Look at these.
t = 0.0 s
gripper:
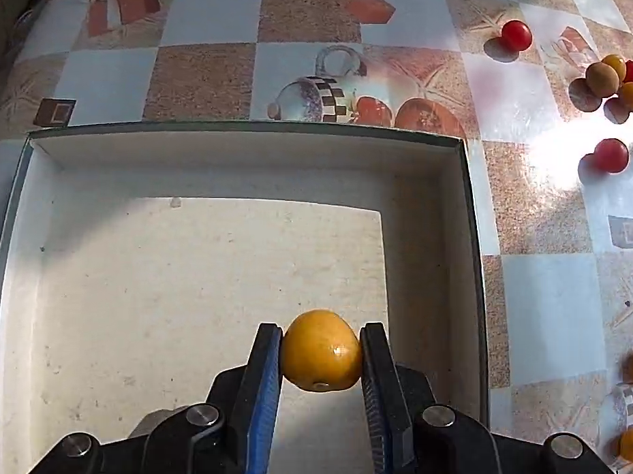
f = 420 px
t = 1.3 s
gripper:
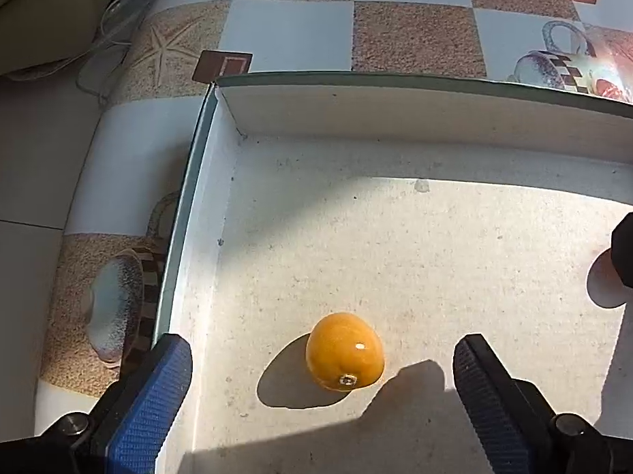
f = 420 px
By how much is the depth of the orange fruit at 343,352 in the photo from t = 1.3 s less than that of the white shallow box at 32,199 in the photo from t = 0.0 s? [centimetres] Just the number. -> 5.9
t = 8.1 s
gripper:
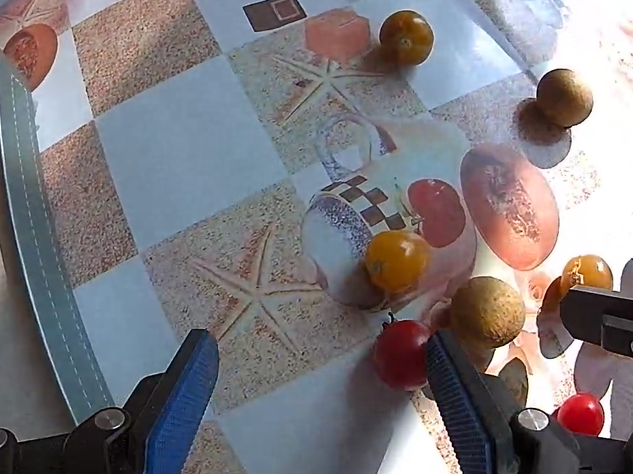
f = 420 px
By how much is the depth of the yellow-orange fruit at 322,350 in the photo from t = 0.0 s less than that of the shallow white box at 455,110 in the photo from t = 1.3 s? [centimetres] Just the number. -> 3.2
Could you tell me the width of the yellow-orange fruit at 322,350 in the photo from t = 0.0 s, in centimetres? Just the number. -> 2.2
